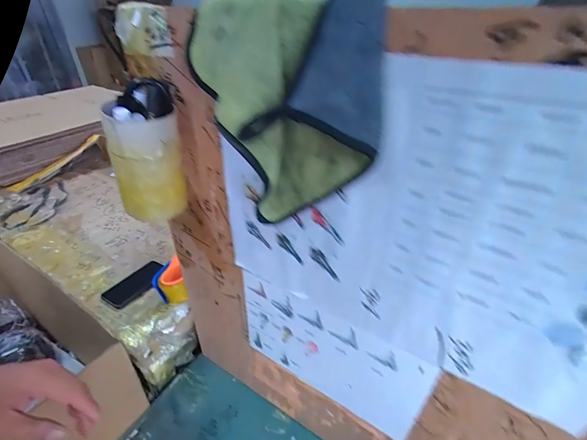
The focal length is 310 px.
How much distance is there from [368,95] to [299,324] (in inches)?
13.35

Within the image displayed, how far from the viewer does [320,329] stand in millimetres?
434

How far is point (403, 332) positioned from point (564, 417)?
0.491 feet

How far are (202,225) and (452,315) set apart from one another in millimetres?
353

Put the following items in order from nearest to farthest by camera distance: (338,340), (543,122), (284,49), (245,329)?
(543,122) → (284,49) → (338,340) → (245,329)

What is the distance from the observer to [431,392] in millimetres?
366

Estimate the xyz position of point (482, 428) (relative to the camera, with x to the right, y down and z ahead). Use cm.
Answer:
(21.5, 23.8, 35.2)

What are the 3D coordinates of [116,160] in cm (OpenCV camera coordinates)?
(-20.7, -7.0, 36.2)

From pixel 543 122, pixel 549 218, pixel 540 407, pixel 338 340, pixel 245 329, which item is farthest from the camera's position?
pixel 245 329

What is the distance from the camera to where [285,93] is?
0.265 m

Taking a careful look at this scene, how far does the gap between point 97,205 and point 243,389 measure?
2.839 ft

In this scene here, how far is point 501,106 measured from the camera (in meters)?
0.206

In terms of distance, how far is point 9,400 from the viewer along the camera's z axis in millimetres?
335

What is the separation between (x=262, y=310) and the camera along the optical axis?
495mm

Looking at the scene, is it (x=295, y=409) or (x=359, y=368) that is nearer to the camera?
(x=359, y=368)

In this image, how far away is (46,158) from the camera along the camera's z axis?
4.246 feet

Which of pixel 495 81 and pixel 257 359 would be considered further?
pixel 257 359

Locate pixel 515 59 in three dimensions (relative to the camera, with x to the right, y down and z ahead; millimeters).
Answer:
(137, -99, 191)

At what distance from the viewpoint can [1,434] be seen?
1.079 feet

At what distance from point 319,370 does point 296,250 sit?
228mm

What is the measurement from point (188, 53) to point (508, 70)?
0.918 feet

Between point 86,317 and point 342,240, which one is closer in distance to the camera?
point 342,240

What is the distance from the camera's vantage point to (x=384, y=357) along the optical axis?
0.385 metres
